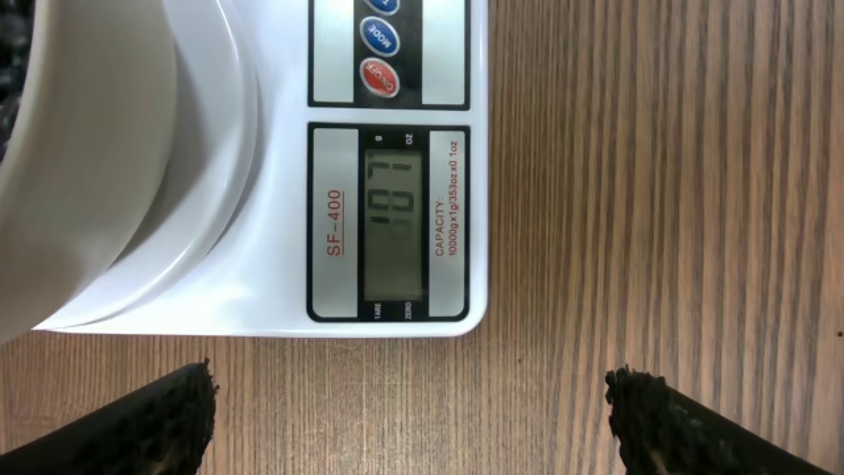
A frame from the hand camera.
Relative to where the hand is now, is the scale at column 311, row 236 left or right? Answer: The scale at column 311, row 236 is positioned to the gripper's left.
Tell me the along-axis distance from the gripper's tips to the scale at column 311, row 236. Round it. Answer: Ignoring sideways offset, the scale at column 311, row 236 is ahead of the fingertips along the gripper's pointing direction by 6 cm.
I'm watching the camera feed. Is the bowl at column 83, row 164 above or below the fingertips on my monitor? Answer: The bowl at column 83, row 164 appears above the fingertips in the picture.
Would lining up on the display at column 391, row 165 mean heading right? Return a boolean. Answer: False
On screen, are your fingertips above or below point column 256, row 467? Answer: In the image, the fingertips are above point column 256, row 467.
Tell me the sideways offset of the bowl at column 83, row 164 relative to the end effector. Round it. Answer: The left/right displacement of the bowl at column 83, row 164 relative to the tool tip is 6 cm to the left.
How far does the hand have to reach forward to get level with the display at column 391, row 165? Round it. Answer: Along where the gripper points, the separation between its tips and the display at column 391, row 165 is 7 cm.
